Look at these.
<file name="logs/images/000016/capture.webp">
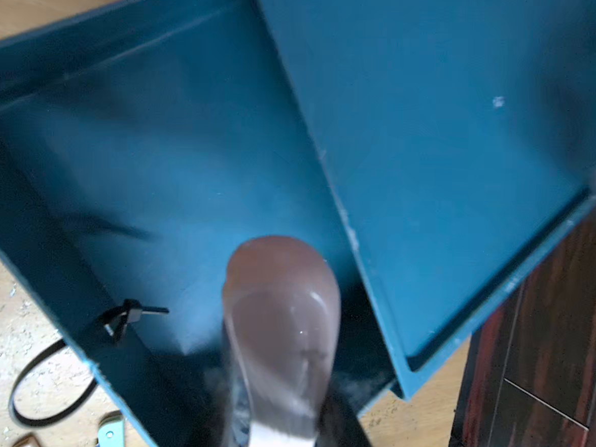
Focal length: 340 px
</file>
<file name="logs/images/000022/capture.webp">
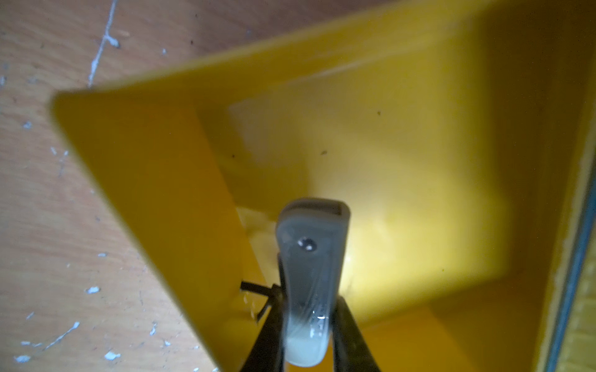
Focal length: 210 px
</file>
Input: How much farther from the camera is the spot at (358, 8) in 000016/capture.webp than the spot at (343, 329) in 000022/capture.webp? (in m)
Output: 0.041 m.
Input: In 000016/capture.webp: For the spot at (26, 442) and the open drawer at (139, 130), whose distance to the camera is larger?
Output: The spot at (26, 442).
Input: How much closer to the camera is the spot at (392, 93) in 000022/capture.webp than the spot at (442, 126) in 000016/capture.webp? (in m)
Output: 0.036 m.
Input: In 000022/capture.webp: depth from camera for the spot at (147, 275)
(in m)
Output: Around 0.129 m.
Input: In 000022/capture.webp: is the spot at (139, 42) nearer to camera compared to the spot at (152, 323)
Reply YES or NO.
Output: YES.
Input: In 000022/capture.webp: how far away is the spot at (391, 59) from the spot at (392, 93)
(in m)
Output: Around 0.015 m.
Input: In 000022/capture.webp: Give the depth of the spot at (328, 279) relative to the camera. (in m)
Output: Around 0.076 m.
